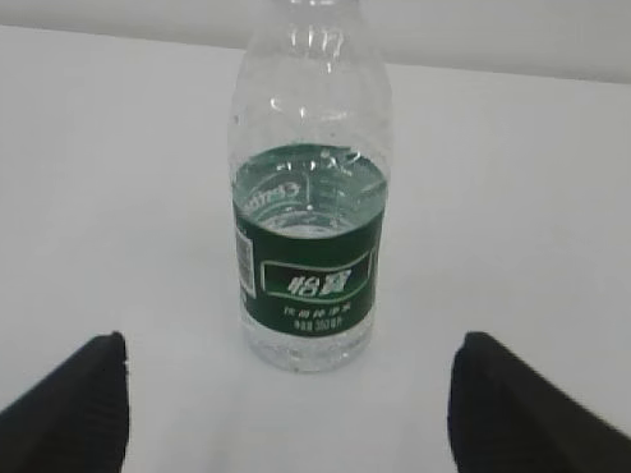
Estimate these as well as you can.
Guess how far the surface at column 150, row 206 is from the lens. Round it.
Around 34 centimeters
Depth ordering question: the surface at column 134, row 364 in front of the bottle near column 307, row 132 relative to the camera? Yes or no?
No
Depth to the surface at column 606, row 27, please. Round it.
Around 47 centimeters
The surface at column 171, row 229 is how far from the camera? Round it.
Around 33 centimeters
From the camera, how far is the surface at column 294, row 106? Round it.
Around 18 centimeters
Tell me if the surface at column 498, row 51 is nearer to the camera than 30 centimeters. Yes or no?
No
